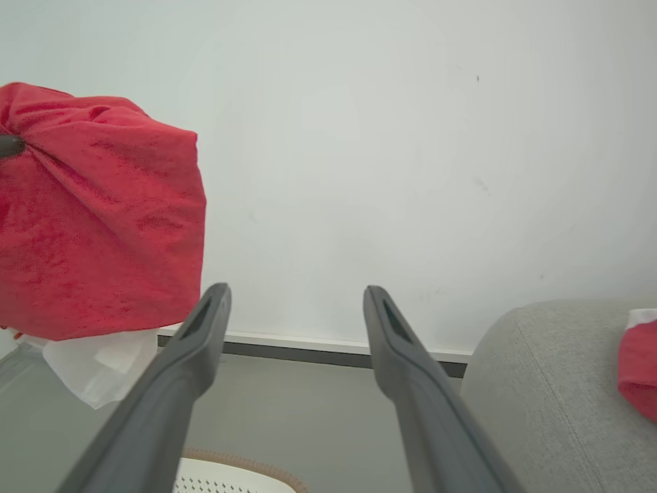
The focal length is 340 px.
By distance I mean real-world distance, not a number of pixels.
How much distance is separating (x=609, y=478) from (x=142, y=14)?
0.861 m

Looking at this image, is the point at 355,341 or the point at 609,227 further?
the point at 355,341

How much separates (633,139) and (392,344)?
67.8 cm

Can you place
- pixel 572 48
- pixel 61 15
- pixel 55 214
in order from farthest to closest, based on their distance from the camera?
1. pixel 61 15
2. pixel 572 48
3. pixel 55 214

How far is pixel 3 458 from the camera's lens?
1.860 ft

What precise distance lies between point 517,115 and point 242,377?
0.759m

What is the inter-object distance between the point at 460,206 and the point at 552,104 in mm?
201

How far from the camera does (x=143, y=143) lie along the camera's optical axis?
19.7cm

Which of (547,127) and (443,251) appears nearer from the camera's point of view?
(547,127)

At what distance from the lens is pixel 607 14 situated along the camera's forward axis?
1.623ft

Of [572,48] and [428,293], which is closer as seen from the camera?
[572,48]

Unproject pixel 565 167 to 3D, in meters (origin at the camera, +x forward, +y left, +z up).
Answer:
(0.578, -0.383, 0.127)

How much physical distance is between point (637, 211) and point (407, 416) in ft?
2.354

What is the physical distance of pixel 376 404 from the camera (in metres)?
0.694

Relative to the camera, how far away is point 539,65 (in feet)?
1.744

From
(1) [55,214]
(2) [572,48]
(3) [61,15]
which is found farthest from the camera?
(3) [61,15]

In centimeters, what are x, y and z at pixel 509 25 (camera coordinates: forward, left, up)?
(52.0, -26.3, 32.1)

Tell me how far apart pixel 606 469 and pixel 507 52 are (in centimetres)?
54.3

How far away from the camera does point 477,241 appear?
0.645m

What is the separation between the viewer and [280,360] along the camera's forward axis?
0.834 metres

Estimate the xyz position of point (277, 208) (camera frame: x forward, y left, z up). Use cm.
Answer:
(68.5, 10.6, 7.6)

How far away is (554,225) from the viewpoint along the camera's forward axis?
0.613 metres

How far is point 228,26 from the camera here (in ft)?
1.894
